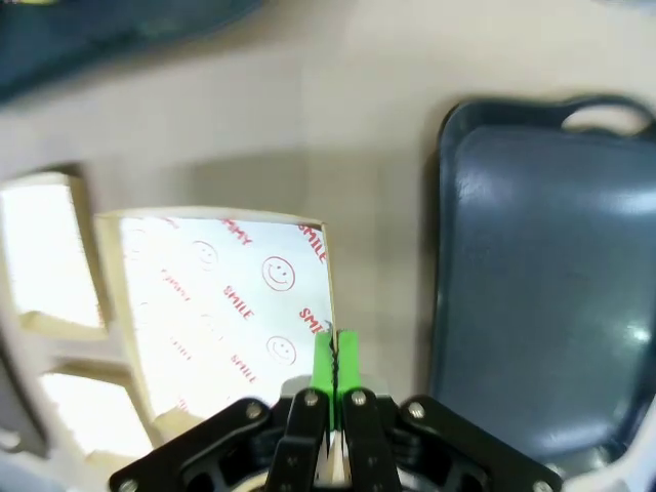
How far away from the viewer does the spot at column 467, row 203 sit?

24.7 cm

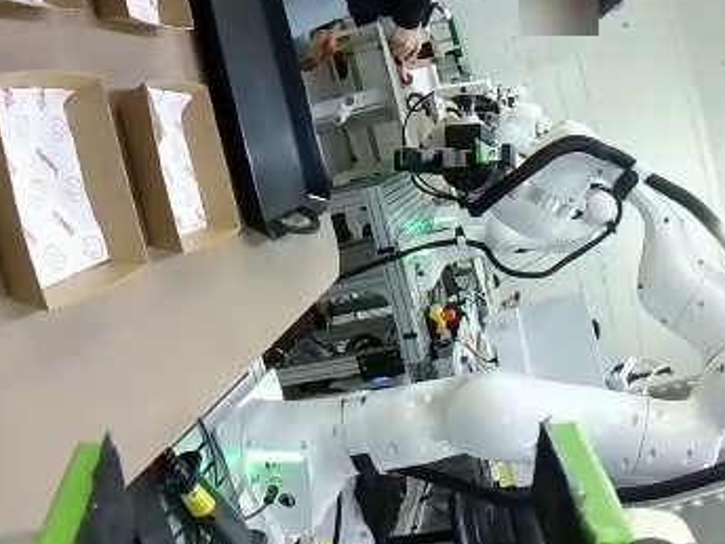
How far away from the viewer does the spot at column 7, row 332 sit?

42.0 cm

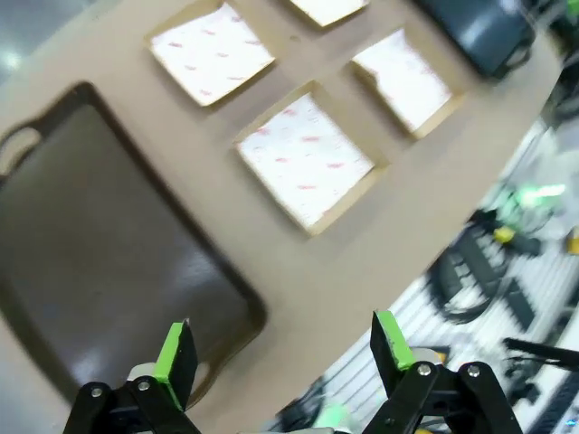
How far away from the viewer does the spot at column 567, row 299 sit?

65.4 cm

